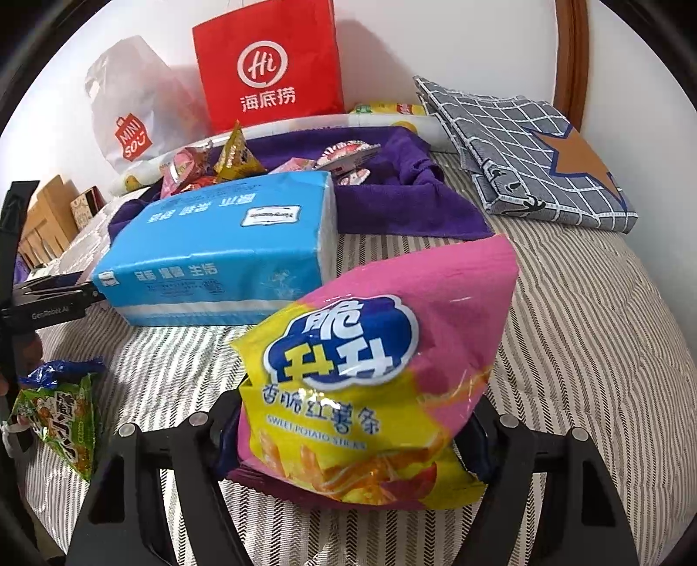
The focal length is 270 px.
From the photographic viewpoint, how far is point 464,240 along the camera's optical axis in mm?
190

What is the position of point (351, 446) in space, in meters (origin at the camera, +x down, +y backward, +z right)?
(0.039, -0.062, -0.001)

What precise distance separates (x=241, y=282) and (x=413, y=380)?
90mm

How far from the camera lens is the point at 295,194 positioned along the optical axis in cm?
13.0

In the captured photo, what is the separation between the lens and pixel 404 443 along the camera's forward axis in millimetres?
61

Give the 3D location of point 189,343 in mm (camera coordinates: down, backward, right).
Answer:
(29, -139, -100)

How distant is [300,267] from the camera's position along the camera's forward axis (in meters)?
0.11

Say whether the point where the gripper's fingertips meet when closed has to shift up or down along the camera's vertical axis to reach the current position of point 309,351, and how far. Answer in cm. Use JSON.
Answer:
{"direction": "up", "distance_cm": 2.2}

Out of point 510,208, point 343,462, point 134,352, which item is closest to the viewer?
point 343,462

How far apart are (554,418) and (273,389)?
0.435 feet

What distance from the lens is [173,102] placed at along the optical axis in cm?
29.9

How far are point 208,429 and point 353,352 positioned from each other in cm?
5.4

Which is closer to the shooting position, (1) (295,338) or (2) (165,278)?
(1) (295,338)

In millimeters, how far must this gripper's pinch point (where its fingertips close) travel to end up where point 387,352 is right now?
67

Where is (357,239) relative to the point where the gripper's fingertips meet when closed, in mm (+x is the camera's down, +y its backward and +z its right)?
(-78, -67, 2)

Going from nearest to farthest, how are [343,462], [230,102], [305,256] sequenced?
[343,462], [305,256], [230,102]

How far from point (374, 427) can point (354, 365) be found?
0.057ft

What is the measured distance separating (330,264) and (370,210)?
0.07 metres

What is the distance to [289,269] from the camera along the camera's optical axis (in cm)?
11.2

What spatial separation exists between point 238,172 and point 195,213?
151 mm

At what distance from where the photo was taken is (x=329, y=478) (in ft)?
0.20

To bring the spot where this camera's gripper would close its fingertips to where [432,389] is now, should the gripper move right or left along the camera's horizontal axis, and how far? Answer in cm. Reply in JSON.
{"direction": "right", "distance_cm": 2.0}

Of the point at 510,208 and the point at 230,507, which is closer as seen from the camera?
the point at 230,507

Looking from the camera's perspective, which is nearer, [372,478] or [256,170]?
[372,478]

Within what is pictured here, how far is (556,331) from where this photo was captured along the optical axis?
13.3 cm

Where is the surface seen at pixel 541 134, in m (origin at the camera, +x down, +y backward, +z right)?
(-0.247, -0.278, 0.287)

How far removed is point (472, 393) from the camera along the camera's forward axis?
0.07 meters
